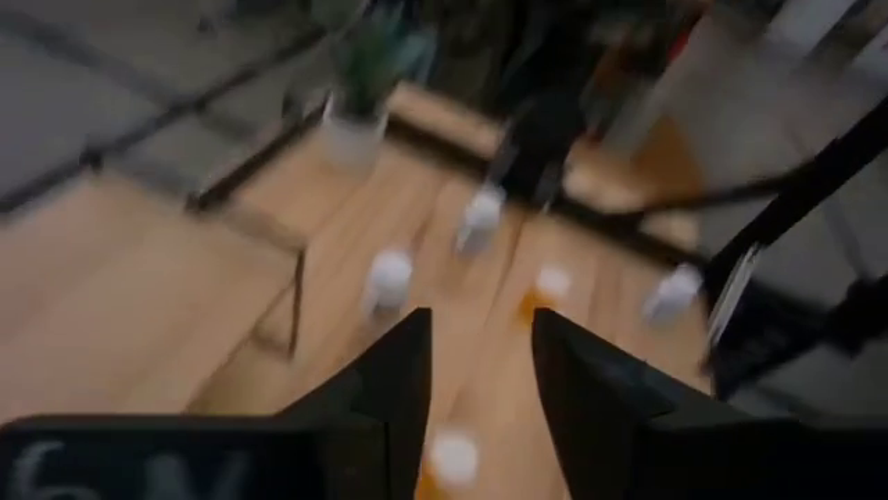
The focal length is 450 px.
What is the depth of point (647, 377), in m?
0.071
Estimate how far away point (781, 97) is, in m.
3.858
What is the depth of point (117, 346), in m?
0.300
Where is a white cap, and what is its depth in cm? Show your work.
Position in the image: (552, 279)
Edges: (539, 274), (568, 289)
Apparent size = √((568 - 539)² + (289 - 274)²) = 33 px
Real size ≈ 4.6 cm
Distance from the camera = focal length · real size / apparent size = 450 · 4.6 / 33 = 62.7 cm
